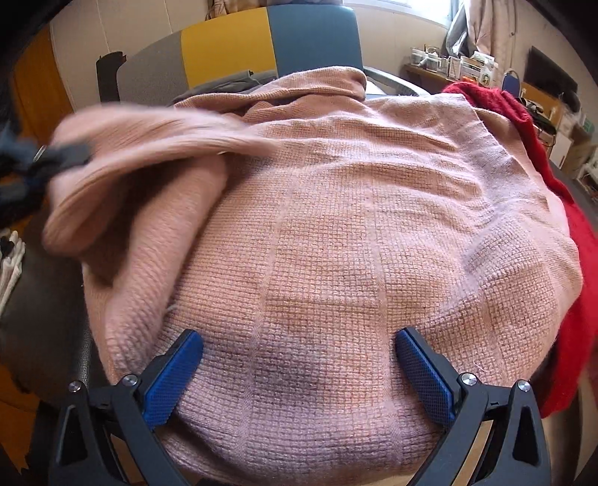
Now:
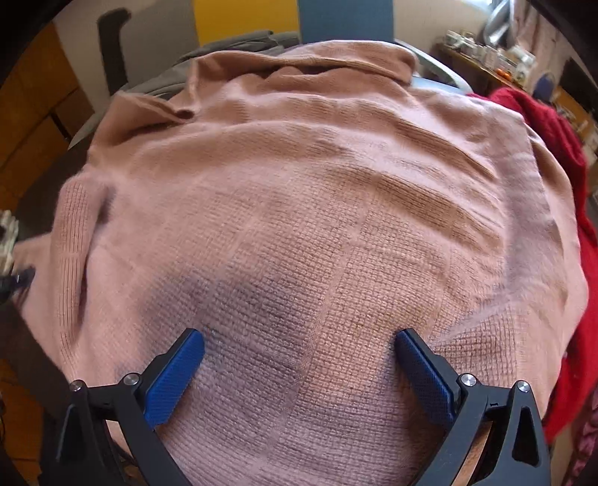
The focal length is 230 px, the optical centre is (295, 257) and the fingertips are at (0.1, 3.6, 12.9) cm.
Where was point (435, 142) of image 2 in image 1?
[401, 135]
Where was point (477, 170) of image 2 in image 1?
[440, 146]
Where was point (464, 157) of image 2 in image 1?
[426, 140]
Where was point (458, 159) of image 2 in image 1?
[422, 143]
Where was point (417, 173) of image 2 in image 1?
[397, 158]
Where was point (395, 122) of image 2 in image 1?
[364, 127]
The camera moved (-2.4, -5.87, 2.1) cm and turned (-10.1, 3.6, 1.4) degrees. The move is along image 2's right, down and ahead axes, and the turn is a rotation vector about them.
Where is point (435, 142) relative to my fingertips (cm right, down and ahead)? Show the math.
Match in image 1: (401, 135)
Lens distortion: large, but it has little effect on this depth
Corrected for the turn = (401, 135) rotated by (10.1, -3.6, -1.4) degrees = (392, 79)
Parallax in y = 79 − 142 = -63 px
Pixels from centre = 79 − 257 = -178 px
Depth = (focal length × move down − pixels from centre × move ahead) ÷ parallax = (230 × (-5.87) − (-178) × 2.1) ÷ (-63) = (-1350.1 − (-373.8)) ÷ (-63) = -976.3 ÷ (-63) = 15.5 cm
Right of the camera ≈ 12.2 cm
Down from the camera ≈ -10.1 cm
Offset = (right, down, depth) − fingertips = (12.2, -10.1, 15.5) − (0.1, 3.6, 12.9) = (12.1, -13.7, 2.6) cm
Is that point where the fingertips would close? no
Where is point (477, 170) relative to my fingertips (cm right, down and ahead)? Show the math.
Match in image 1: (440, 146)
Lens distortion: large, but it has little effect on this depth
Corrected for the turn = (440, 146) rotated by (10.1, -3.6, -1.4) degrees = (432, 93)
Parallax in y = 93 − 170 = -77 px
Pixels from centre = 93 − 257 = -164 px
Depth = (focal length × move down − pixels from centre × move ahead) ÷ parallax = (230 × (-5.87) − (-164) × 2.1) ÷ (-77) = (-1350.1 − (-344.4)) ÷ (-77) = -1005.7 ÷ (-77) = 13.1 cm
Right of the camera ≈ 14.6 cm
Down from the camera ≈ -7.0 cm
Offset = (right, down, depth) − fingertips = (14.6, -7.0, 13.1) − (0.1, 3.6, 12.9) = (14.5, -10.6, 0.2) cm
Is that point where the fingertips would close? no
